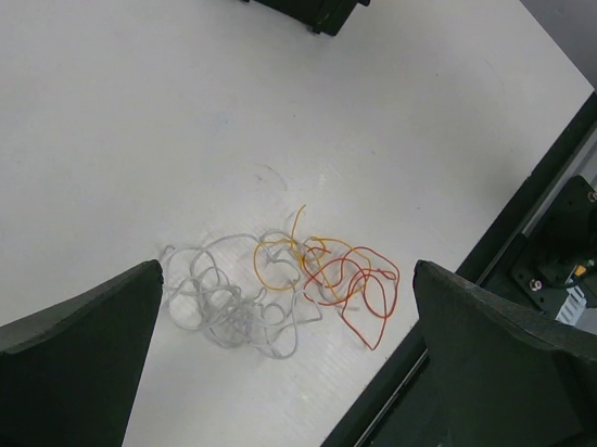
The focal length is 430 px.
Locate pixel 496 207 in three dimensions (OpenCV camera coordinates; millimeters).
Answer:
(250, -20, 539)

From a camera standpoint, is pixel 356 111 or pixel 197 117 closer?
pixel 197 117

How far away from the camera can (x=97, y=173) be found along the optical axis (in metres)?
0.40

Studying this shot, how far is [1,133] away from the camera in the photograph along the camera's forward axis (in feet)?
1.23

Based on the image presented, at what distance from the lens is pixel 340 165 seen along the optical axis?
0.48 metres

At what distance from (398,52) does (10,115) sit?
437 millimetres

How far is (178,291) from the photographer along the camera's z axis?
39.8 centimetres

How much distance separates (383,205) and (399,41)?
22.1 centimetres

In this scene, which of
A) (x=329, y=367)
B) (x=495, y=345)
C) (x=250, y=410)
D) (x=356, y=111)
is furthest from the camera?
(x=356, y=111)

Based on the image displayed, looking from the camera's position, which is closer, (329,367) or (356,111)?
(329,367)

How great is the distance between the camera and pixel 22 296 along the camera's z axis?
35.7cm

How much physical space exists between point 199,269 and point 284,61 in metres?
0.25

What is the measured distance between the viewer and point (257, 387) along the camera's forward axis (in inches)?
15.96

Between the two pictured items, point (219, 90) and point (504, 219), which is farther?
point (504, 219)

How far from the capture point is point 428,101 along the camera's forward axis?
0.54 meters

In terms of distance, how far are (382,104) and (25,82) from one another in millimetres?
378

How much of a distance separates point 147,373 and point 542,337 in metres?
0.36

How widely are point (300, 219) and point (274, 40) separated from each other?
209 millimetres

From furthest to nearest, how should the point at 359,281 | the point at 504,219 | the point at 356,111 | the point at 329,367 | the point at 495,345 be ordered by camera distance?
the point at 504,219 → the point at 356,111 → the point at 359,281 → the point at 329,367 → the point at 495,345

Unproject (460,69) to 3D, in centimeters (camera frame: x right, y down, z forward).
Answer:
(21.5, -20.4, 56.4)

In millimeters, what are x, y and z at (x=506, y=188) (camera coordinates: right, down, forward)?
(268, -45, 550)

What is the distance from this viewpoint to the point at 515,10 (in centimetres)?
62.0

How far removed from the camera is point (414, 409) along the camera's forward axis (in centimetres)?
44.9
